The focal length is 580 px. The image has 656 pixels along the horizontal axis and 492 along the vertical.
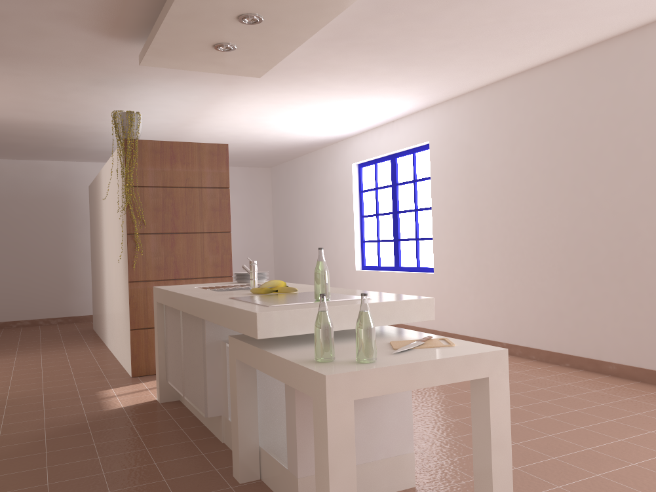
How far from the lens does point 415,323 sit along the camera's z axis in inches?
260

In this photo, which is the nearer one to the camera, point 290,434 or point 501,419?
point 501,419

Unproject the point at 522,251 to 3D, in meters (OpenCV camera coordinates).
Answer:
(1.71, 0.05, 5.12)

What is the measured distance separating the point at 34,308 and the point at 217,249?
5012 millimetres

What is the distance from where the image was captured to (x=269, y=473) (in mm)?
2518

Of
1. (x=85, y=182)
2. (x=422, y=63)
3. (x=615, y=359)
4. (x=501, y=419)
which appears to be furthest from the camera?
(x=85, y=182)

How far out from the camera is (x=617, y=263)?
14.1 feet

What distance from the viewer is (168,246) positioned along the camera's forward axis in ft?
16.4

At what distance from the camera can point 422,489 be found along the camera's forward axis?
96.5 inches

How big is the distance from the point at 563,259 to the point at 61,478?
3869mm

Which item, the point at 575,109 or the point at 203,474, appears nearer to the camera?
the point at 203,474

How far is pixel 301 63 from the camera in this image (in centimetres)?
459

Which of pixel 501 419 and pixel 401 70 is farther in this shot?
pixel 401 70

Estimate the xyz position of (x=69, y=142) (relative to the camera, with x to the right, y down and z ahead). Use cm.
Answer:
(-334, -134, 749)

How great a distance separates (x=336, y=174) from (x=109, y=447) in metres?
5.65

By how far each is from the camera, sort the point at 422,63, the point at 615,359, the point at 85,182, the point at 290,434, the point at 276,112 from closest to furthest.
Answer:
1. the point at 290,434
2. the point at 615,359
3. the point at 422,63
4. the point at 276,112
5. the point at 85,182

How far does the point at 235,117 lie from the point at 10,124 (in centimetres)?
245

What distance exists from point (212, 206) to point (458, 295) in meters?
2.61

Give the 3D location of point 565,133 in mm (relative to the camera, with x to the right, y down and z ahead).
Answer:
(1910, -905, 4664)

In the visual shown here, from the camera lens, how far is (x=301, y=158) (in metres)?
9.26

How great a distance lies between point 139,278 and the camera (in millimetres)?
4893

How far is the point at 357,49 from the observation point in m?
4.32

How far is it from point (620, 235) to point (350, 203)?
4.08 m
